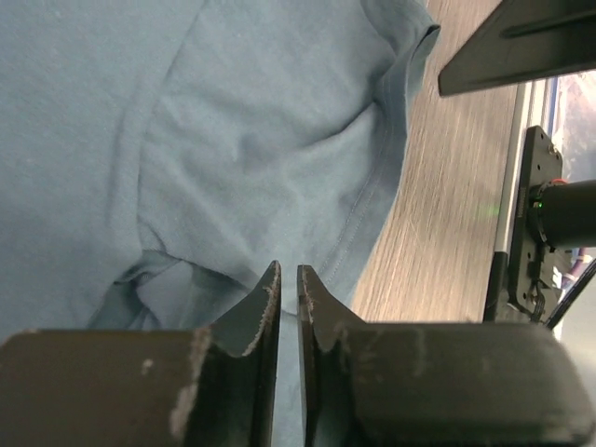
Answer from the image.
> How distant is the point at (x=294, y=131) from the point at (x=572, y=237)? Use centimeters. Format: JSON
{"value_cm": 29.3}
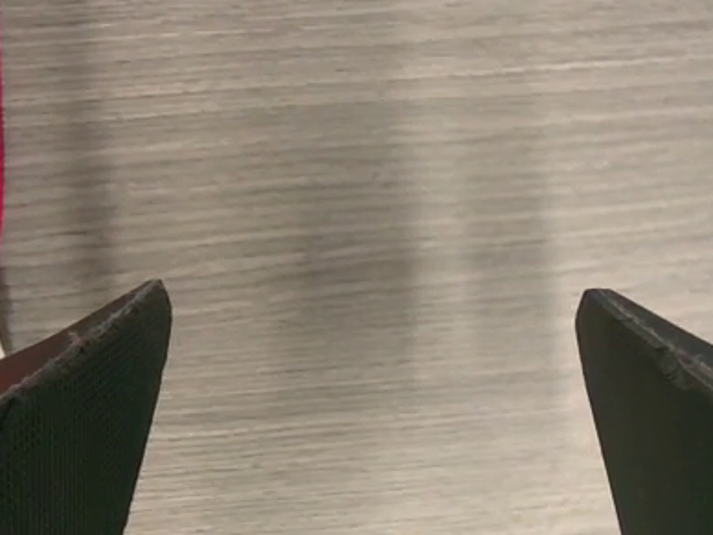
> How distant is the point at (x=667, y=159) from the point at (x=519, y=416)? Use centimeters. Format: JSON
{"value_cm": 9.4}
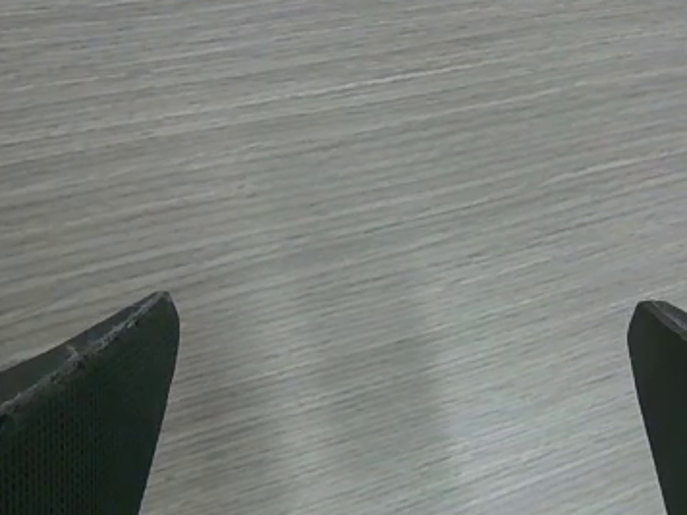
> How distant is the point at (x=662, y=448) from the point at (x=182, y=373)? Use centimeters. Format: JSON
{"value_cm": 15.9}
